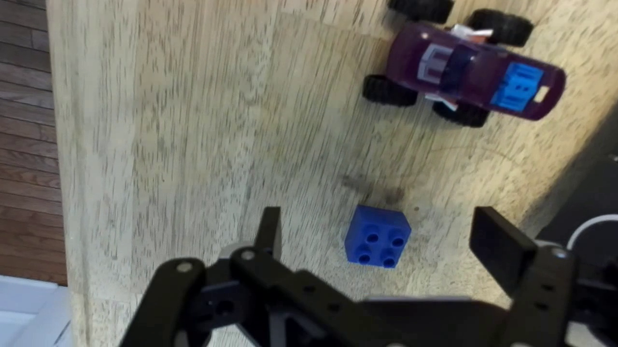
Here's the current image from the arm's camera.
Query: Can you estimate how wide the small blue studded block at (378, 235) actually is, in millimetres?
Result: approximately 37 mm
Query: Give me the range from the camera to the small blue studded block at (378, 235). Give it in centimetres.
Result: approximately 21.0 cm
